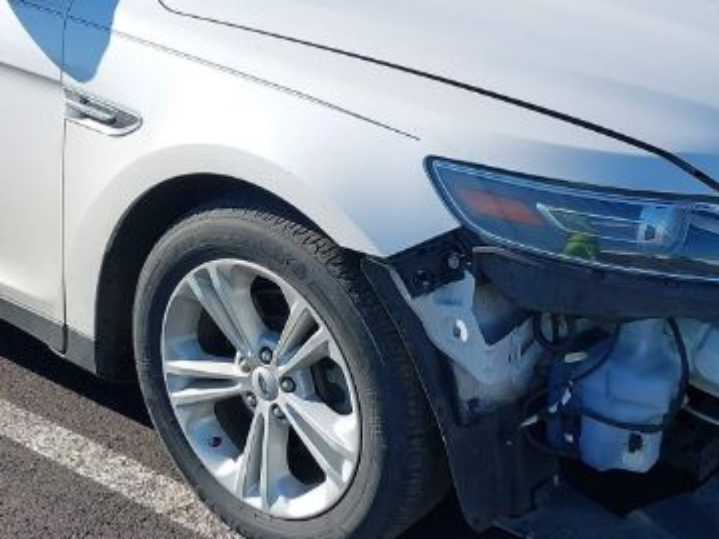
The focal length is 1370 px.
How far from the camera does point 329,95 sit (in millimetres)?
2622

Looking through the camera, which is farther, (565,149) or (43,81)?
(43,81)

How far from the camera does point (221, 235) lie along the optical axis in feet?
9.16

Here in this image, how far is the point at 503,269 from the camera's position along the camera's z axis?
8.12ft

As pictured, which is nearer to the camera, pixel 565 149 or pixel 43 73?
pixel 565 149

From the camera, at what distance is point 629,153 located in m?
2.45

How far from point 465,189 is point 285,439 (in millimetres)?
800

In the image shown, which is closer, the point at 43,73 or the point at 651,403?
the point at 651,403

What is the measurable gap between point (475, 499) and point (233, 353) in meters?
0.72

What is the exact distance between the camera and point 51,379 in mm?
3774

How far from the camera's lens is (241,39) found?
2776 millimetres

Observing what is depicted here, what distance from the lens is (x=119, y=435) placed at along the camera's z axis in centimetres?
351

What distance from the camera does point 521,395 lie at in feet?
8.56

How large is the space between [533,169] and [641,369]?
43 centimetres

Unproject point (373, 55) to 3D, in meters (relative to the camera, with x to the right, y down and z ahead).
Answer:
(0.03, -0.42, 2.67)

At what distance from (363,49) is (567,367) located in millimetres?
727

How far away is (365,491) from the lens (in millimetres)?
2783

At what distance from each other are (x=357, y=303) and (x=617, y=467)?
0.57 metres

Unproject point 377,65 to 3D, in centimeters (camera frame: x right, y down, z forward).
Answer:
(3, -40, 264)

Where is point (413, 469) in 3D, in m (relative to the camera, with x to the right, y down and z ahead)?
(0.10, 0.39, 2.71)

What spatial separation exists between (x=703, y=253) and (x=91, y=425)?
68.5 inches
